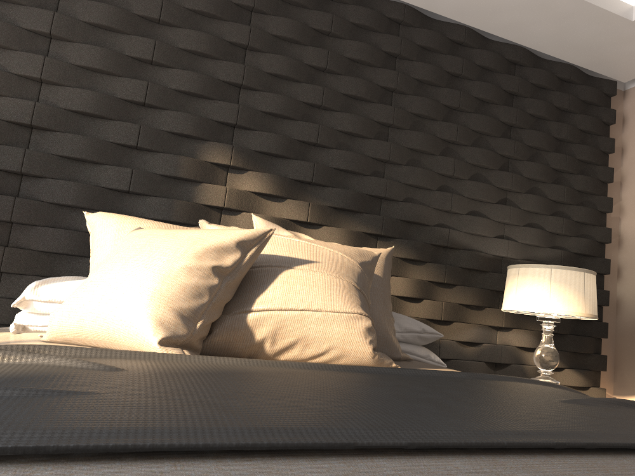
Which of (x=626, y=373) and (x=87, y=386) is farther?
(x=626, y=373)

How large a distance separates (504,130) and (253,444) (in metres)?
2.94

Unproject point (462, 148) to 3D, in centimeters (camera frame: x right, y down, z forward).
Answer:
(82, -51, 310)

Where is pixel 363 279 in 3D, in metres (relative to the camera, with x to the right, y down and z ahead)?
(0.15, 0.14, 1.82)

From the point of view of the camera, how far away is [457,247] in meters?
3.00

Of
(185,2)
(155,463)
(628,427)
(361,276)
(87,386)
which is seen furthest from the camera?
(185,2)

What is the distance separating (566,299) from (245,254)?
1639 mm

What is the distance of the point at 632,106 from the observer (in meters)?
3.55

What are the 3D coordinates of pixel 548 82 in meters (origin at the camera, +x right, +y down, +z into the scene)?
(1.42, -0.96, 3.31)

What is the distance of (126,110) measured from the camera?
8.34ft

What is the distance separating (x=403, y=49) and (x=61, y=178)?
1.79m

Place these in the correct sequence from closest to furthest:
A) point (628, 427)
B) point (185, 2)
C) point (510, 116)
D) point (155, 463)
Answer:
point (155, 463), point (628, 427), point (185, 2), point (510, 116)

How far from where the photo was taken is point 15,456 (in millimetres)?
615

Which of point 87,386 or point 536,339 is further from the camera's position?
point 536,339

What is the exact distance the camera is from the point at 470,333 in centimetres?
297

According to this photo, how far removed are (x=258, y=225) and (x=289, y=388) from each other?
1.28m

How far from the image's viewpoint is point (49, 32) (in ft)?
8.02

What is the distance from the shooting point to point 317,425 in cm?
74

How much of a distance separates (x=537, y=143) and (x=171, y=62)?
209 cm

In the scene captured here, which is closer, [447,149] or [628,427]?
[628,427]

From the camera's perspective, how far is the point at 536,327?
10.3 ft

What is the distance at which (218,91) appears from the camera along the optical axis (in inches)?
105

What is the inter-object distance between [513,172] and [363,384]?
246cm
